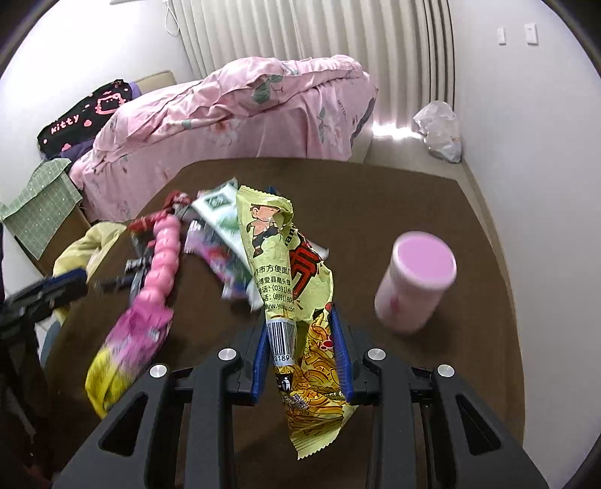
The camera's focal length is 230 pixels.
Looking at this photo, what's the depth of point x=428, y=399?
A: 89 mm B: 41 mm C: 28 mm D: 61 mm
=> D
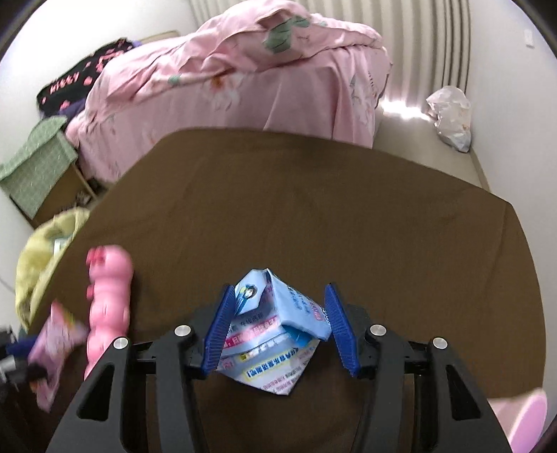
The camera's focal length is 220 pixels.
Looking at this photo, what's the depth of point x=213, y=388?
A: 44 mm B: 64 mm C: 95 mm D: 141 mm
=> C
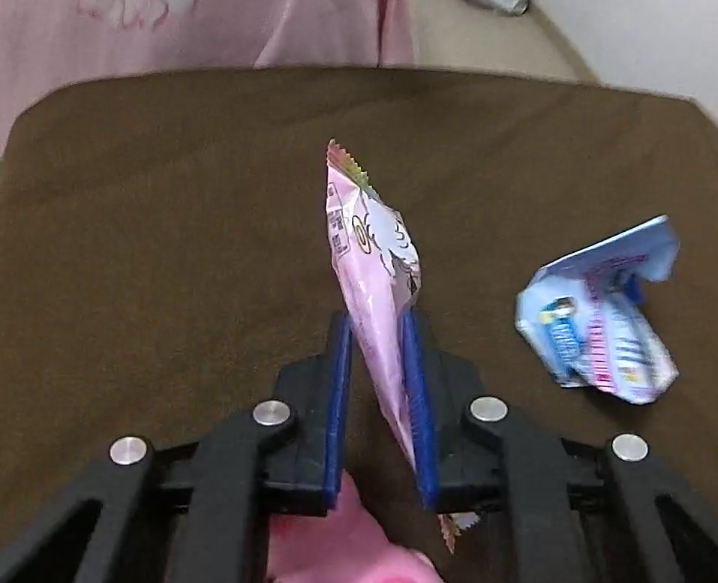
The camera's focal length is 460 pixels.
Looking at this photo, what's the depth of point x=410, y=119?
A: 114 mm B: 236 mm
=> B
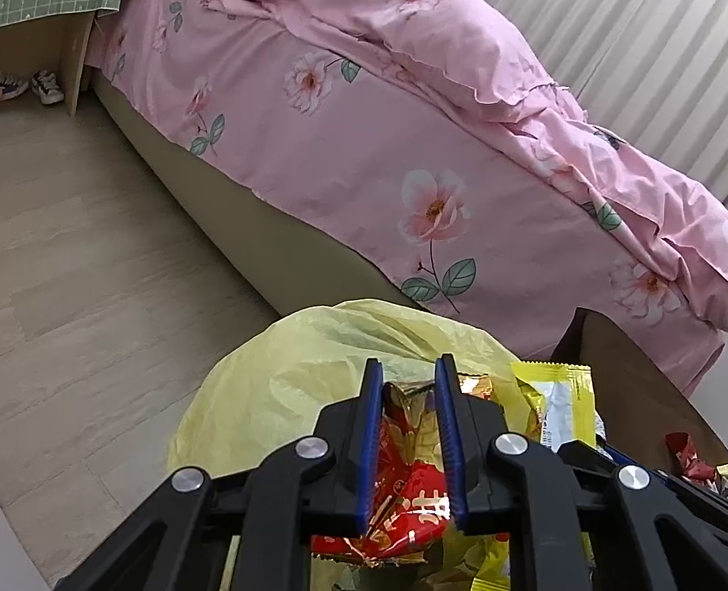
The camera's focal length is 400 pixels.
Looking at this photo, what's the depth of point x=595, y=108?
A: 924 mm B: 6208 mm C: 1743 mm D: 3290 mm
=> C
